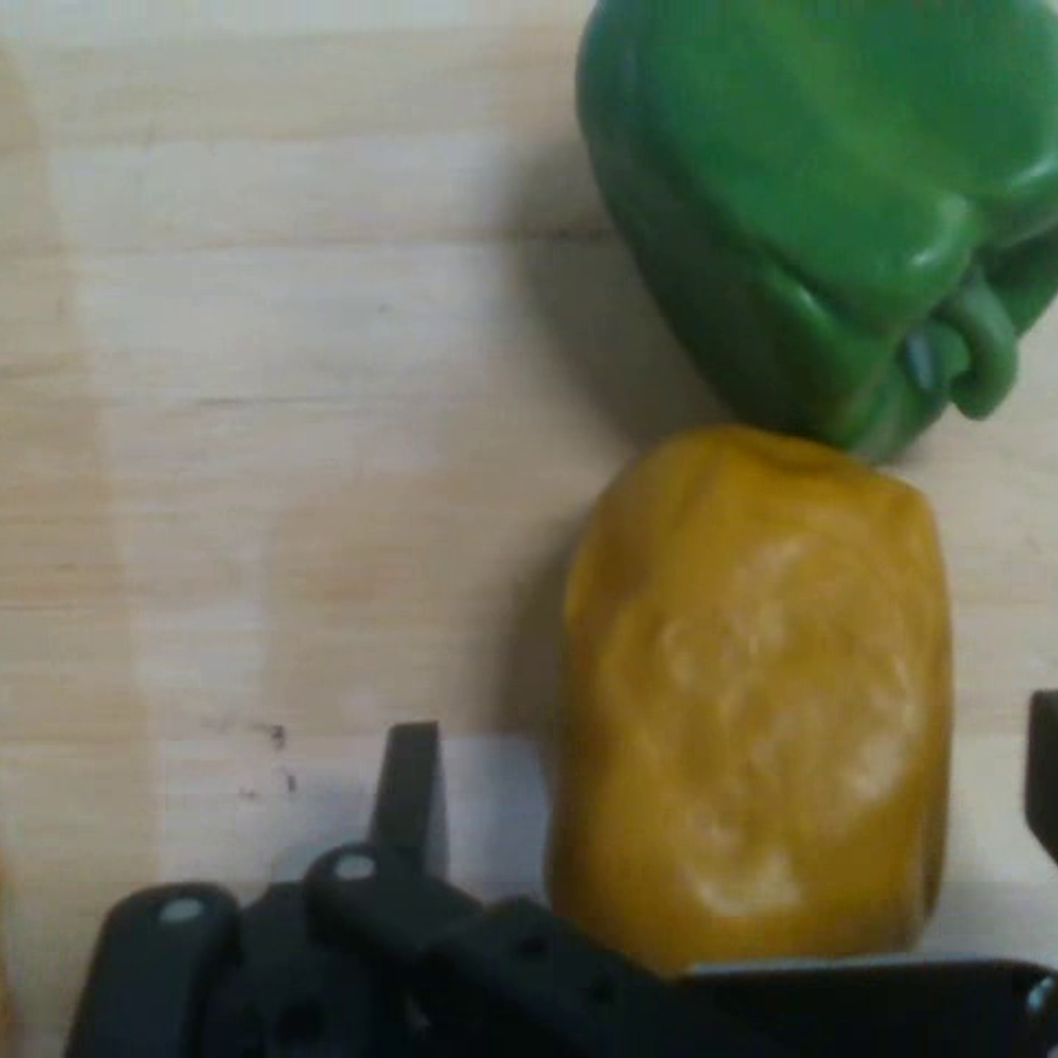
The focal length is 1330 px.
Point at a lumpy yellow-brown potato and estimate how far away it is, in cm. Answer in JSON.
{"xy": [750, 810], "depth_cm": 17.5}
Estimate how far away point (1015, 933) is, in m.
0.22
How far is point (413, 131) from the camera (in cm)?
26.5
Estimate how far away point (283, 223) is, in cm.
26.1
